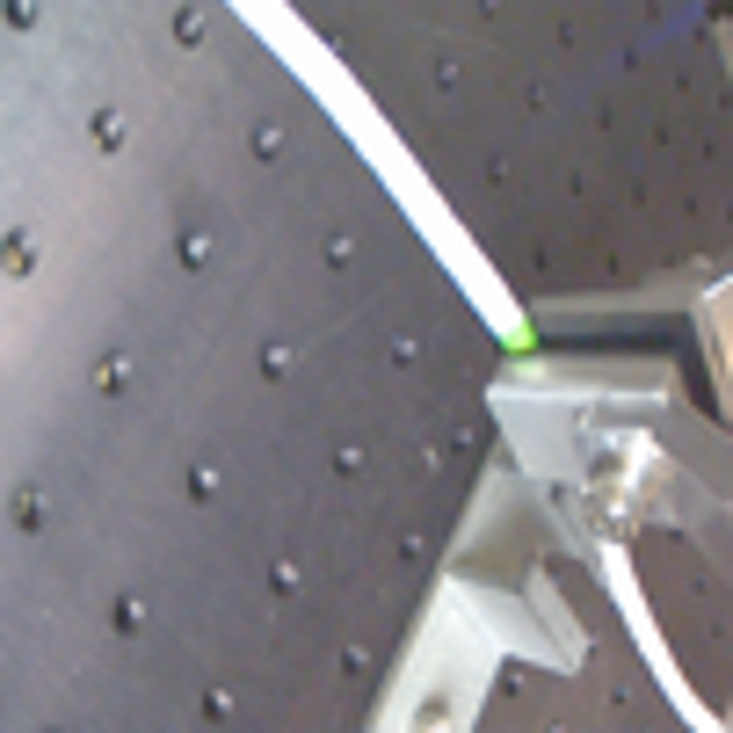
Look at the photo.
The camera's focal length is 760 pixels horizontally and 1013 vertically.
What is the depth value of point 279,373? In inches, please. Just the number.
6.1

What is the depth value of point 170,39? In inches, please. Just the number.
5.5

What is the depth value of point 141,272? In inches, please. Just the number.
5.4

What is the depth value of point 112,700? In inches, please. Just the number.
5.1

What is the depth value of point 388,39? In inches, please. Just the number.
6.8

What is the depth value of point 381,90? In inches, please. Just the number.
6.7

